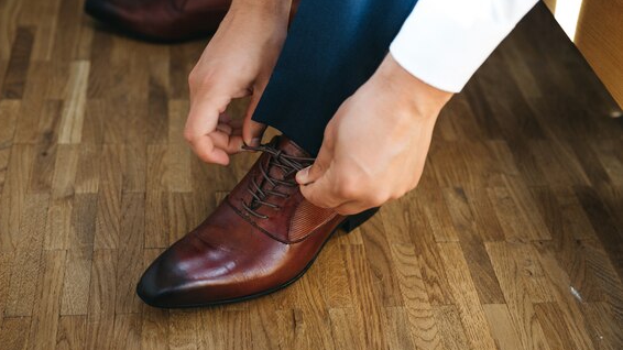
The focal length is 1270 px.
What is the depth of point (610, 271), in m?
1.39
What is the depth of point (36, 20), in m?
1.79
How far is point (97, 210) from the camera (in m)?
1.43
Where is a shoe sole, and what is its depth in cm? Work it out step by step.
Location: (342, 226)
Opposite edges: (149, 305), (378, 208)
Size in pixels = √((378 - 149)² + (305 - 208)²) = 249 px
Real size ≈ 27.4 cm
Distance = focal length × real size / size in pixels = 1270 × 27.4 / 249 = 139.8 cm
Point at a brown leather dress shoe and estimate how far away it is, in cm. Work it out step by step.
Location: (248, 238)
Opposite edges: (149, 304), (312, 161)
Size in pixels = √((312 - 149)² + (304 - 161)²) = 217 px
Real size ≈ 22.6 cm
Distance = focal length × real size / size in pixels = 1270 × 22.6 / 217 = 132.3 cm
